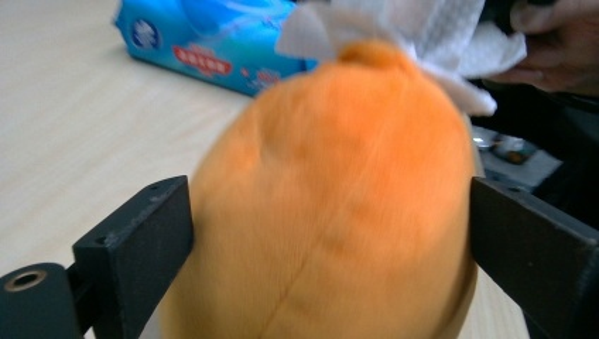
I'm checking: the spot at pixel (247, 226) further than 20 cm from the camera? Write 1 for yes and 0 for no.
0
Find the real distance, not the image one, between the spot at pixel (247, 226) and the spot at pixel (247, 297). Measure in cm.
1.8 cm.
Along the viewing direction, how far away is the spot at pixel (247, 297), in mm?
78 mm.
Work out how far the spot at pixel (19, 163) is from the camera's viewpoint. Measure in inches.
7.8 in.
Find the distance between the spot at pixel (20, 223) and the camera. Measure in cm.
16.8 cm.
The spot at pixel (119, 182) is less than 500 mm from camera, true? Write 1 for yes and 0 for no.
1
